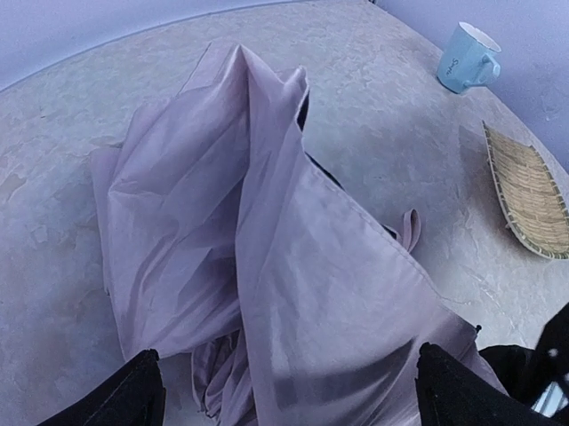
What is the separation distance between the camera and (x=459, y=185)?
1.126ft

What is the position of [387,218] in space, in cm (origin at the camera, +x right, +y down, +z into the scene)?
(9.9, 0.5, 29.4)

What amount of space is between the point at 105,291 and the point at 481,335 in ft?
1.10

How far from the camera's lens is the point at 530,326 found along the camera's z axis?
0.857ft

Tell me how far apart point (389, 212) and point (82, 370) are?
30.2 centimetres

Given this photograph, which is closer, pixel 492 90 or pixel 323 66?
pixel 323 66

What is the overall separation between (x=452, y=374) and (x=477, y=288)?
25.4 cm

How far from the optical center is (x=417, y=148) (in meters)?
0.36

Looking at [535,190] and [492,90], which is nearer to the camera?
[535,190]

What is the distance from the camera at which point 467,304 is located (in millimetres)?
262

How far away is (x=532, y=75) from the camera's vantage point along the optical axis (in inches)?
18.99

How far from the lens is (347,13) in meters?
0.55

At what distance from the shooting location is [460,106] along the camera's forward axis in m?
0.45

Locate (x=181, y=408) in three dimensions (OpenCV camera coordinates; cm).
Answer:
(-7.1, 13.5, 18.0)

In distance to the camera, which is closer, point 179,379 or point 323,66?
point 179,379

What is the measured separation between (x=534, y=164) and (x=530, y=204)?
0.258ft

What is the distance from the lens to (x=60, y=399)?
0.16 metres

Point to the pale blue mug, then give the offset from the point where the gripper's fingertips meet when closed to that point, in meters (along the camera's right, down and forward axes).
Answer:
(467, 58), offset (0.284, -0.295, 0.300)

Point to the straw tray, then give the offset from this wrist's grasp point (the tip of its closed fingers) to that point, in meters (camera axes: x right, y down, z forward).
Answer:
(529, 200), offset (0.347, -0.070, 0.260)
